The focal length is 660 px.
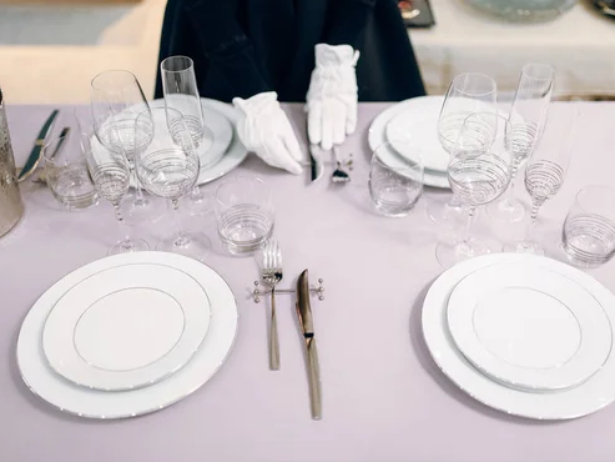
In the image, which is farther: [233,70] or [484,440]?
[233,70]

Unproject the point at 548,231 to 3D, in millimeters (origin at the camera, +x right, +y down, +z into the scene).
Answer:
(359, 1, 976)

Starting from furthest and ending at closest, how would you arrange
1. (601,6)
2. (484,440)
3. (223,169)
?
1. (601,6)
2. (223,169)
3. (484,440)

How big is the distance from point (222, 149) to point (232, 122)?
3.5 inches

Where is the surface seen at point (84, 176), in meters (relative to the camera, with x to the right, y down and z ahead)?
(-0.36, -0.09, 1.07)

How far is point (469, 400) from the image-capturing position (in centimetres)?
75

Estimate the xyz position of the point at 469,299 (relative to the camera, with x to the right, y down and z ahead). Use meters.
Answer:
(0.21, 0.09, 0.85)

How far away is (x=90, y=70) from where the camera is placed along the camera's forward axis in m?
3.02

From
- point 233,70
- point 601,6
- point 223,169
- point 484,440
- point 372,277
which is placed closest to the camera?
point 484,440

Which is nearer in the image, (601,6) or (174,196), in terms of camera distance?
(174,196)

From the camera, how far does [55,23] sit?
3.40m

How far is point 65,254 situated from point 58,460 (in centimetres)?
33

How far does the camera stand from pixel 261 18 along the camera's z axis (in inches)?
56.6

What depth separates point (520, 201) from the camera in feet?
3.39

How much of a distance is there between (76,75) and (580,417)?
2.78 meters

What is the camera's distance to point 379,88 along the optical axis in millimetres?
1605

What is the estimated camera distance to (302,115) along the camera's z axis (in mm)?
1244

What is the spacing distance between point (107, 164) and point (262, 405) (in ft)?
1.59

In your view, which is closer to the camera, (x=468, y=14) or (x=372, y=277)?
(x=372, y=277)

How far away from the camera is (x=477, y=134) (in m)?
0.97

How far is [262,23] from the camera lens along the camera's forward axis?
1.45m

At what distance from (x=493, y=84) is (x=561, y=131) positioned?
0.47 ft

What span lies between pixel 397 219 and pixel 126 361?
1.45ft
